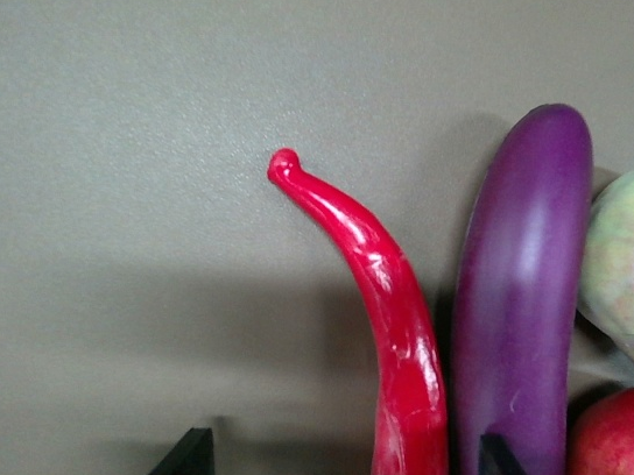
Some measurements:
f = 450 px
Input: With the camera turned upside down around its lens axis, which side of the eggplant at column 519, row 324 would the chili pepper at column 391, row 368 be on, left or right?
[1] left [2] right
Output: 2
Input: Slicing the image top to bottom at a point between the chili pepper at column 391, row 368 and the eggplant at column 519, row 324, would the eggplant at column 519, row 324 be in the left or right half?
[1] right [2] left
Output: 1
